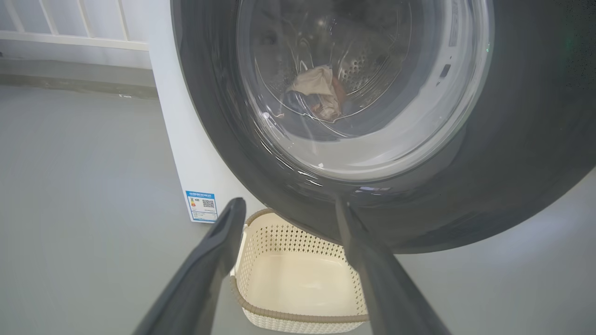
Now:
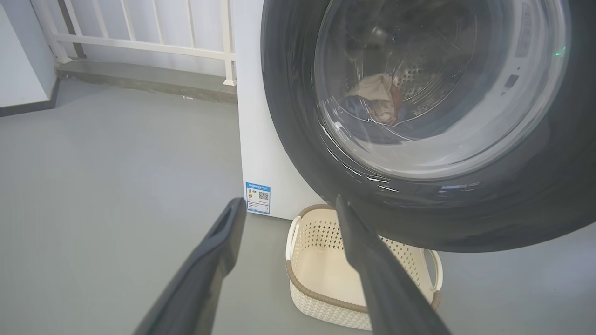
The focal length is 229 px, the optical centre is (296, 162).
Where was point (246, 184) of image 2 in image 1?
[186, 193]
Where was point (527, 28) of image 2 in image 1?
[457, 16]
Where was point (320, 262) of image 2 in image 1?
[273, 267]
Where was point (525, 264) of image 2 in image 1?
[470, 245]
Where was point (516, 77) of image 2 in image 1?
[448, 66]
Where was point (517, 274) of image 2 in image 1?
[463, 255]
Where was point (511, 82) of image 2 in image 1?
[444, 71]
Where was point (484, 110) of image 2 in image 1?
[422, 102]
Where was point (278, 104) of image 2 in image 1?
[205, 104]
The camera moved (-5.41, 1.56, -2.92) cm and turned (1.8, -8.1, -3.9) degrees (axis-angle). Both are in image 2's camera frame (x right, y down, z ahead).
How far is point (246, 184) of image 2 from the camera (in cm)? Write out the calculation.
Same point in image 1: (186, 193)
Lens distortion: small
With the camera's turn undone = (186, 193) rotated by (-1.8, 8.1, 3.9) degrees = (221, 192)
Disparity in x = 221 − 246 = -25 px
Pixels from centre = 221 − 296 = -75 px
Depth = (focal length × move right − pixels from centre × move ahead) / disparity = (229 × (-5.41) − (-75) × (-2.92)) / (-25) = (-1238.89 − 219) / (-25) = -1457.89 / (-25) = 58.3 cm
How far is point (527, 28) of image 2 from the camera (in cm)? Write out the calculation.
Same point in image 1: (457, 16)
Lens distortion: too large to triangulate
Estimated depth ≈ 32.1 cm
